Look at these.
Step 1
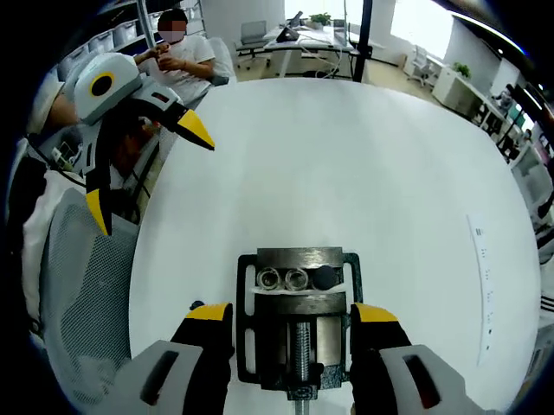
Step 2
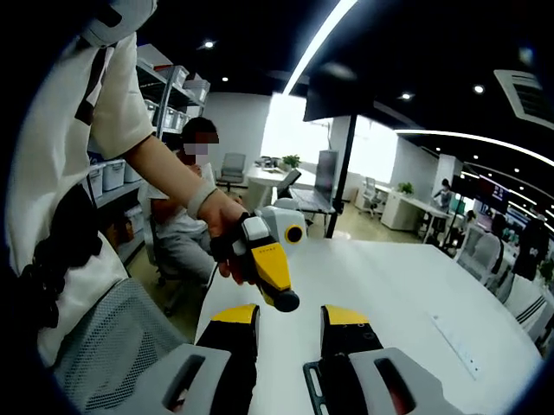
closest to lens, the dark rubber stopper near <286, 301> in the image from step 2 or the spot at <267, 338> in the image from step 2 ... the dark rubber stopper near <286, 301> in the image from step 2
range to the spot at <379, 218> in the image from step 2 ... 423.8cm
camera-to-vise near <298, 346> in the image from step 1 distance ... 13.4cm
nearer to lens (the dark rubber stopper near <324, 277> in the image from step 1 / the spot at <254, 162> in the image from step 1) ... the dark rubber stopper near <324, 277> in the image from step 1
